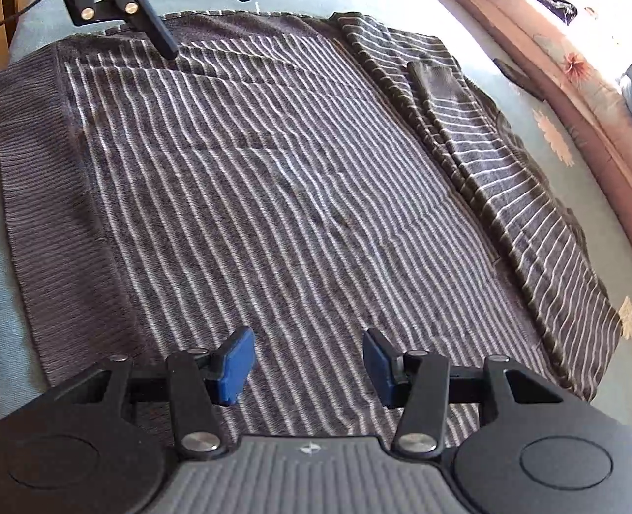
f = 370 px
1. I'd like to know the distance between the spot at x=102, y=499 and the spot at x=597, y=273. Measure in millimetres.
Around 618 millimetres.
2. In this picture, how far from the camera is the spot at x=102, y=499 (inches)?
Roughly 1.5 inches.
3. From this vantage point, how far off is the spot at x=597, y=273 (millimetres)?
Looks like 443 millimetres.
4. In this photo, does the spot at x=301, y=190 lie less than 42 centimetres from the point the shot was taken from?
Yes.
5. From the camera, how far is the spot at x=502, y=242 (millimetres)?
Looks like 320 millimetres.
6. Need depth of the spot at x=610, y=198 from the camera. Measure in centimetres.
The camera is 68.0 centimetres from the spot at x=610, y=198.
